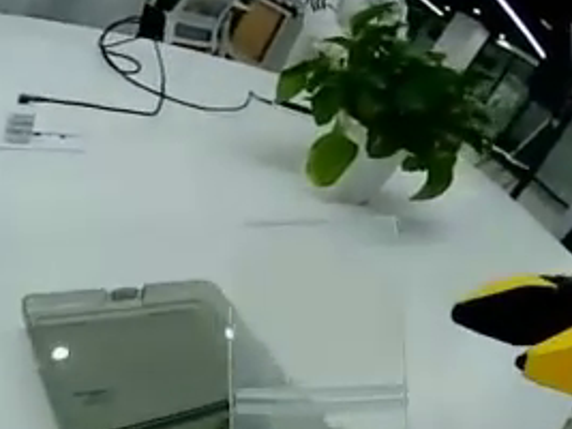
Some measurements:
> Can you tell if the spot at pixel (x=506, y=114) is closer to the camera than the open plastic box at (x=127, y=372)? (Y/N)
N
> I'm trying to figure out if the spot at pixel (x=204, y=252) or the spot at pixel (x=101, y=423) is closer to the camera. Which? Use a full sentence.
The nearer to the camera, of the spot at pixel (x=204, y=252) and the spot at pixel (x=101, y=423), is the spot at pixel (x=101, y=423).
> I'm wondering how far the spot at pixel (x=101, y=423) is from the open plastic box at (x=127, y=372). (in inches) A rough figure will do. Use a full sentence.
The estimated distance from the spot at pixel (x=101, y=423) to the open plastic box at (x=127, y=372) is 2 in.
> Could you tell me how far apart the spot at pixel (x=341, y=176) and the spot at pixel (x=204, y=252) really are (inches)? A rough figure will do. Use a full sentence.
As the crow flies, the spot at pixel (x=341, y=176) to the spot at pixel (x=204, y=252) is 12 in.
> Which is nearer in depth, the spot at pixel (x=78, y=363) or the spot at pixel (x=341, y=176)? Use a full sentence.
The nearer to the camera, of the spot at pixel (x=78, y=363) and the spot at pixel (x=341, y=176), is the spot at pixel (x=78, y=363).
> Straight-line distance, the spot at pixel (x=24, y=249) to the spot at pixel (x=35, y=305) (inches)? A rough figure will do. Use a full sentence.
distance from the spot at pixel (x=24, y=249) to the spot at pixel (x=35, y=305) is roughly 4 in
